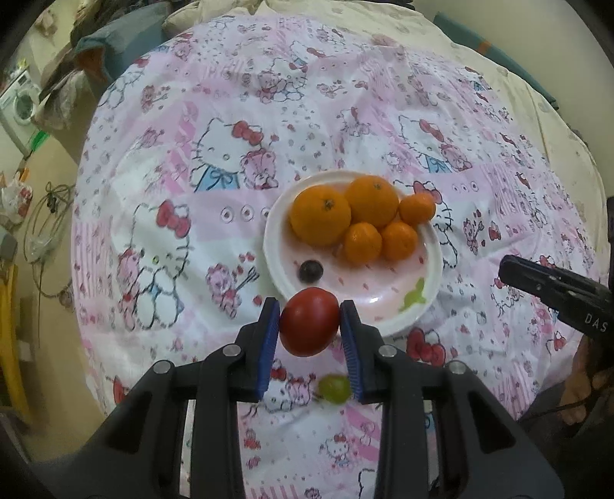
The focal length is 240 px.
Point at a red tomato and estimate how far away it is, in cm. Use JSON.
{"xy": [309, 322], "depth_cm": 10.9}
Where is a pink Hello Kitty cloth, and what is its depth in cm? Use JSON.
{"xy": [214, 161], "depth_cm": 26.5}
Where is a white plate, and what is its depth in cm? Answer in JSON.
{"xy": [428, 292], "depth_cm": 22.5}
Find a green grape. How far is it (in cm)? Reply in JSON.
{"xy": [334, 389], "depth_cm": 18.3}
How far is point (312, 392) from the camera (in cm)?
19.4
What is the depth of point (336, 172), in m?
0.280
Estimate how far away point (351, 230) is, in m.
0.233
